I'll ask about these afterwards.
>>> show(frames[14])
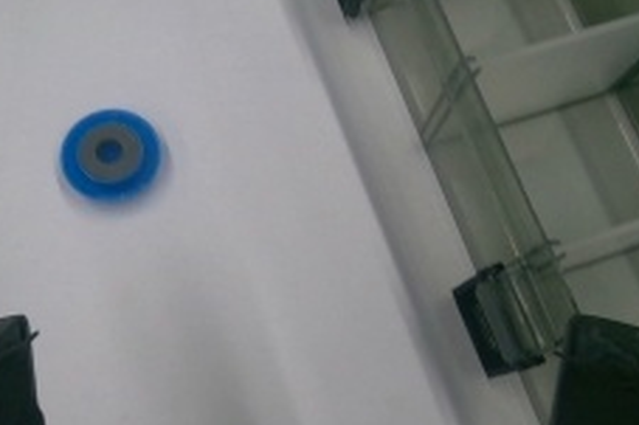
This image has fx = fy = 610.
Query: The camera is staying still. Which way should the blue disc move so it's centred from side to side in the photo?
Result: right
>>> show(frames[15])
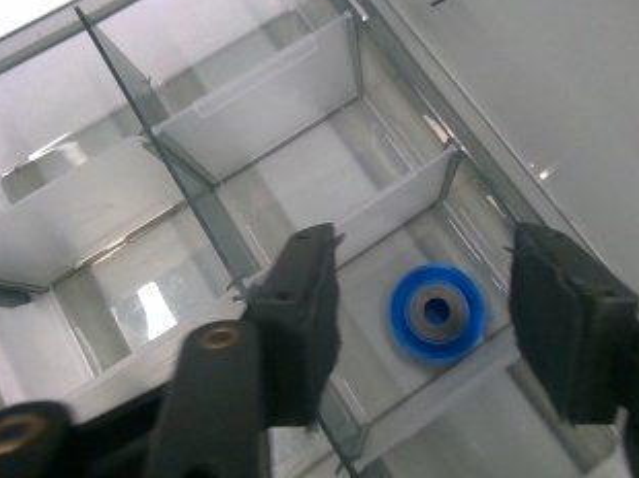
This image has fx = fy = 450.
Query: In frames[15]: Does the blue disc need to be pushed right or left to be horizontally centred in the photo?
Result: left
